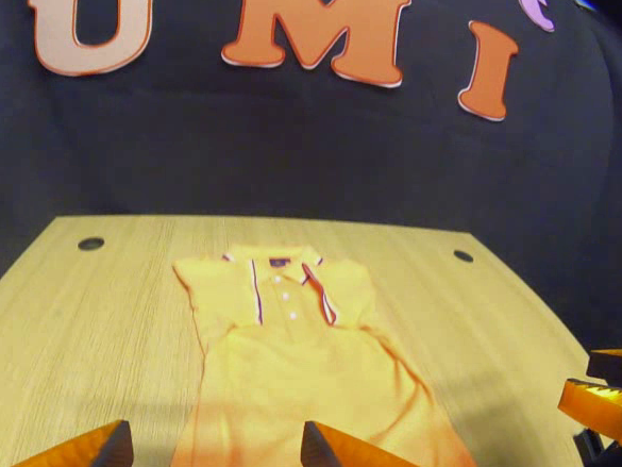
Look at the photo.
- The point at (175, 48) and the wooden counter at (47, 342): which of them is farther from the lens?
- the point at (175, 48)
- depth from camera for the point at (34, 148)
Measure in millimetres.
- approximately 529 mm
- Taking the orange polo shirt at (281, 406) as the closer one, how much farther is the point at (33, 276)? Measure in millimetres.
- approximately 119 mm
